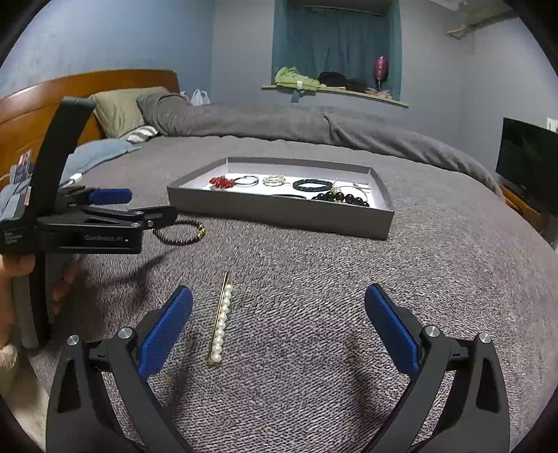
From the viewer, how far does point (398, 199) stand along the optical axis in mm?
324

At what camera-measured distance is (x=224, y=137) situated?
0.822m

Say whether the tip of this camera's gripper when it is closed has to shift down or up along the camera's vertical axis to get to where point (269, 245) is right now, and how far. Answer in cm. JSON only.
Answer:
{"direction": "up", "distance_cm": 2.0}

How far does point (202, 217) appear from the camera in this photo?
265 millimetres

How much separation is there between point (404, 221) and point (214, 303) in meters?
0.252

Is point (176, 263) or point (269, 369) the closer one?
point (269, 369)

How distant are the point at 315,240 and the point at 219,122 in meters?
0.876

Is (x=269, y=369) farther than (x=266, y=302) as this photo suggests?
No

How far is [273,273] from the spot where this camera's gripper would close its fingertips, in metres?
0.044

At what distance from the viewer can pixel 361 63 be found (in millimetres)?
2019

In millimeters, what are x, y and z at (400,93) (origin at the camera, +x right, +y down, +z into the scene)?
(1321, -1445, 1666)

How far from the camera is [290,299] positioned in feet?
0.479

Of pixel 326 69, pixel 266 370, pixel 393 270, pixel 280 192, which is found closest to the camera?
pixel 266 370

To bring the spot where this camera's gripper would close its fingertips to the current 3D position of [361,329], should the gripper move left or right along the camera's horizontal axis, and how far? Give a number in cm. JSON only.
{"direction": "right", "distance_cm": 5.7}

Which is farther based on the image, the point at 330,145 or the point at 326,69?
the point at 326,69

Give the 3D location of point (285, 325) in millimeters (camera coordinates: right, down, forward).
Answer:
(6, 63, 129)

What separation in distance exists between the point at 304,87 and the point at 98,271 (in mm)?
2361

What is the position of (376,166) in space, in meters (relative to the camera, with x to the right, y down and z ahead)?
(0.265, -0.164, 0.509)

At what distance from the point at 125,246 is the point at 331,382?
0.157 meters

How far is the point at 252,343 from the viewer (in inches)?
4.77

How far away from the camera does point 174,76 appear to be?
1415 mm

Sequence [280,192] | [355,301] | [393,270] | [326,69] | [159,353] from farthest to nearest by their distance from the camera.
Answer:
[326,69] > [280,192] > [393,270] > [355,301] > [159,353]

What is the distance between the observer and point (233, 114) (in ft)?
2.934

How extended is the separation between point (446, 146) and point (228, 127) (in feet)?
3.064

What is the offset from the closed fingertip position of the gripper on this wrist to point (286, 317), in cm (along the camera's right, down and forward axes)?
(0.6, 2.2, 0.4)

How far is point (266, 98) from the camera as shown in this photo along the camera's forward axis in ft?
6.831

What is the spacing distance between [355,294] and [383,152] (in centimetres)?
70.4
